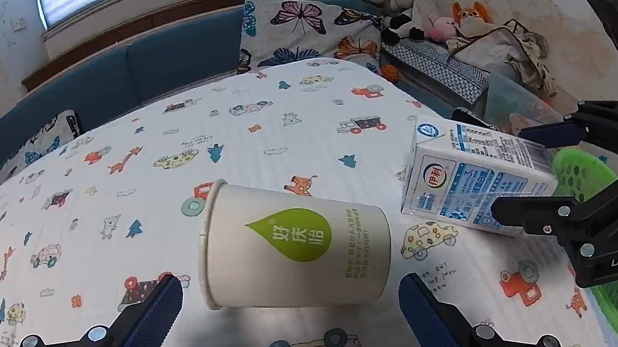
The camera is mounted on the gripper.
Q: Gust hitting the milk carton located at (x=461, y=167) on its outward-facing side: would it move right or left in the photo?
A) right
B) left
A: B
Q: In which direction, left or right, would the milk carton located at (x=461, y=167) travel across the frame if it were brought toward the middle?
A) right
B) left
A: B
